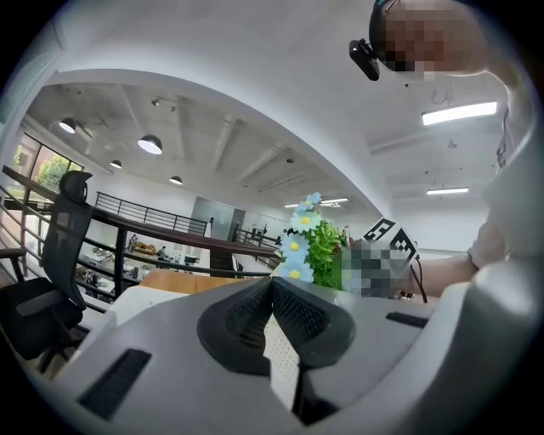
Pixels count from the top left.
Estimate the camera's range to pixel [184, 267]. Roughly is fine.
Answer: Looks like 0.69 m.
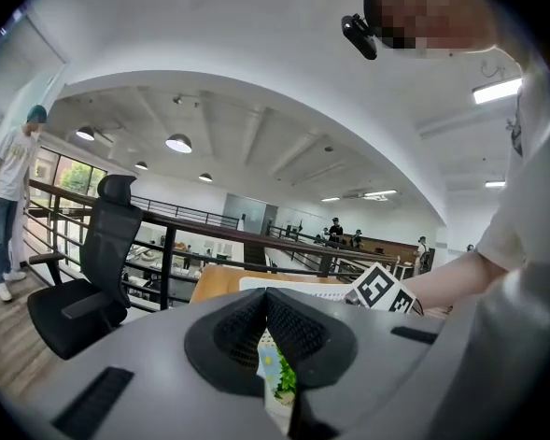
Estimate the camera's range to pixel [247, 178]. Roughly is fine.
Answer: Looks like 6.03 m.
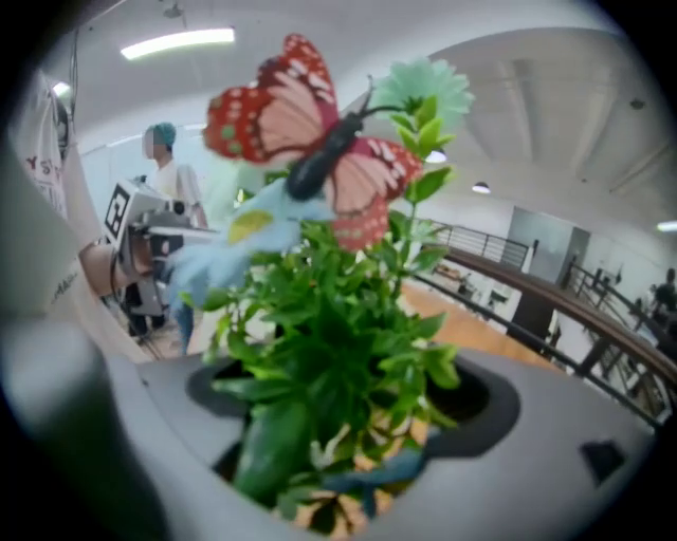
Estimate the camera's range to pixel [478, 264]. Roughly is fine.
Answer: Looks like 0.55 m.
